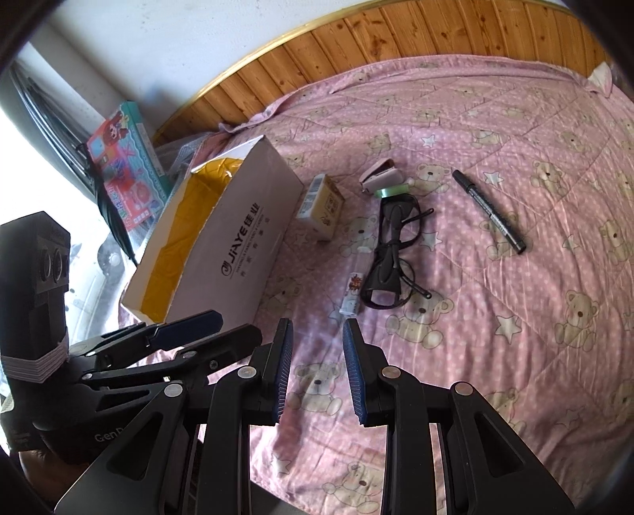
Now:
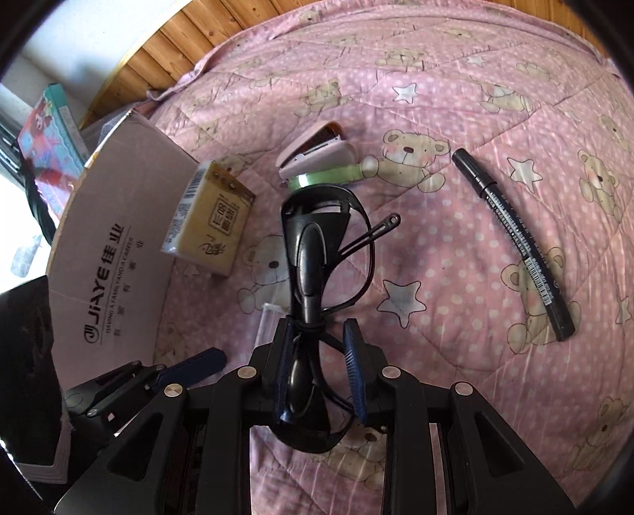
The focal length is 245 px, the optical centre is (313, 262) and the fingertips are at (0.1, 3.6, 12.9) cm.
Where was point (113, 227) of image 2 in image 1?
[253, 204]
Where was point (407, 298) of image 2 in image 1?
[432, 239]
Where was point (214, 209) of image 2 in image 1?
[327, 200]
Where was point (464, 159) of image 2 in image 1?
[458, 174]
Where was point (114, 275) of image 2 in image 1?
[249, 235]
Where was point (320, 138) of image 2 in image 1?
[383, 167]
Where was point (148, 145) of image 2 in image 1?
[273, 160]
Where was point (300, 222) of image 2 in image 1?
[390, 206]
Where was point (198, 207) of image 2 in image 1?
[320, 197]
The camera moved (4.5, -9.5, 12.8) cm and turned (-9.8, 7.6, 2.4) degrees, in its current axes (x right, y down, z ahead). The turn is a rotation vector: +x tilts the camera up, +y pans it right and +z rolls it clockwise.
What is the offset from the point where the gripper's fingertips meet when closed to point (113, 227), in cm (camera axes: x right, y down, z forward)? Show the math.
Match in image 1: (253, 204)
Lens distortion: too large to triangulate
Depth by eye ~ 15.4 cm
Right of the camera ~ -17.0 cm
Down from the camera ~ -3.0 cm
Offset = (right, down, depth) - fingertips = (-17.0, -3.0, 15.4) - (0.1, 3.6, 12.9) = (-17.1, -6.6, 2.5) cm
Between the fingers? no
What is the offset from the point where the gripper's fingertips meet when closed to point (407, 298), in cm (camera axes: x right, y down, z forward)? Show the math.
Match in image 1: (432, 239)
Lens distortion: too large to triangulate
Depth by eye ~ 12.7 cm
Right of the camera ~ 5.1 cm
Down from the camera ~ 2.0 cm
Offset = (right, down, depth) - fingertips = (5.1, 2.0, 12.7) - (0.1, 3.6, 12.9) = (5.0, -1.6, -0.2) cm
Between the fingers? no
